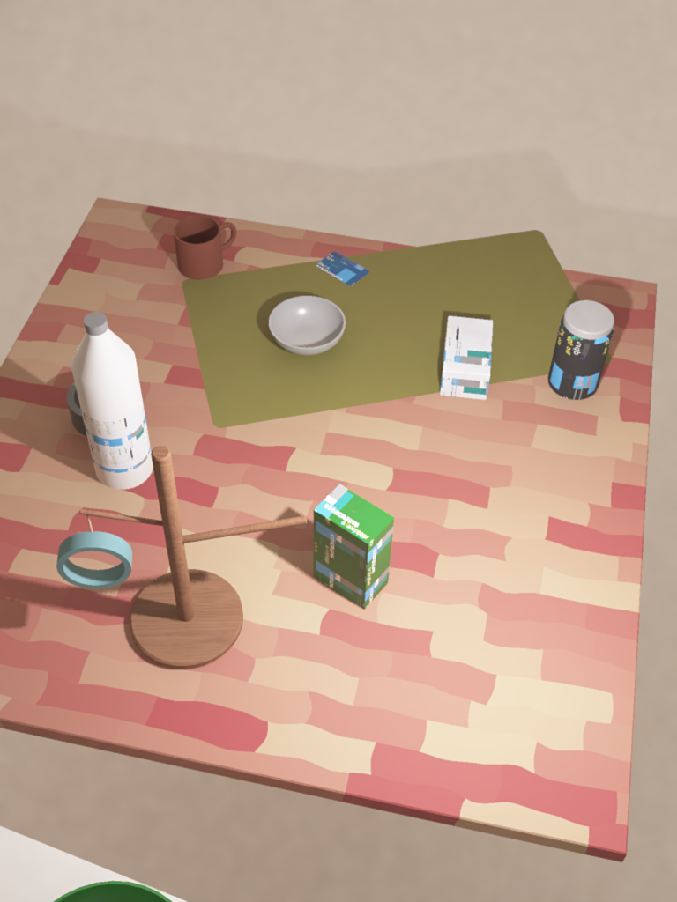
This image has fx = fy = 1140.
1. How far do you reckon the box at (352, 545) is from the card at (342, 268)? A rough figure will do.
0.7 m
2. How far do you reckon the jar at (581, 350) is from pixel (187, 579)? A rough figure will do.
0.7 m
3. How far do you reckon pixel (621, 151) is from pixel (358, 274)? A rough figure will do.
2.1 m
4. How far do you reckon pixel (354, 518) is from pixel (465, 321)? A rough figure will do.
0.5 m
